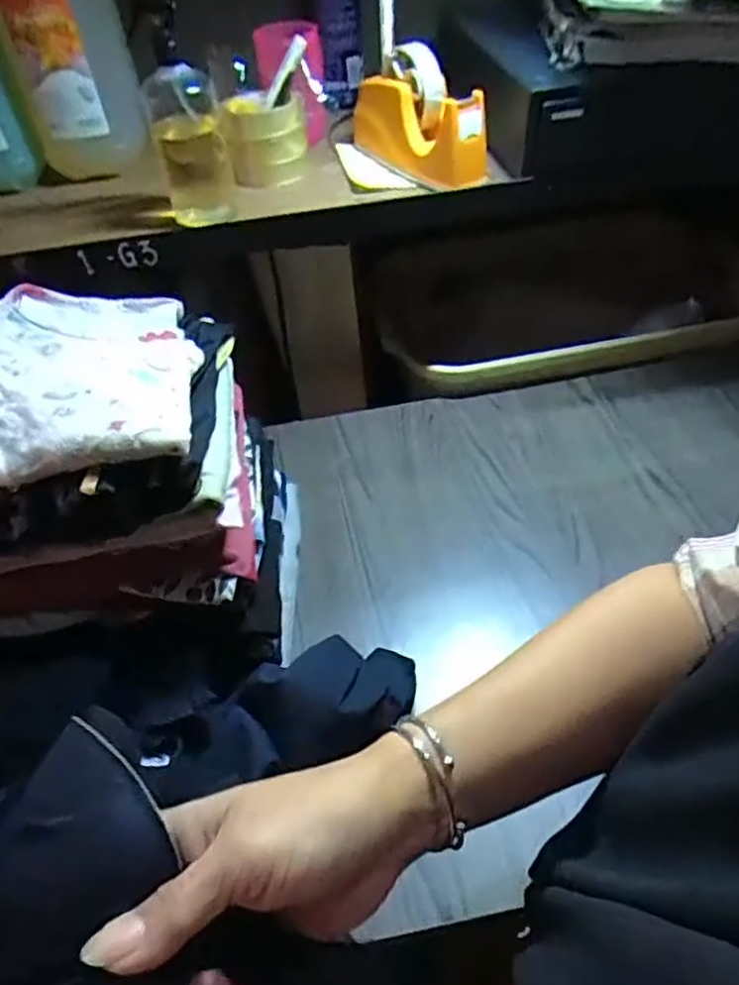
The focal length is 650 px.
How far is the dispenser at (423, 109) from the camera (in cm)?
73.3
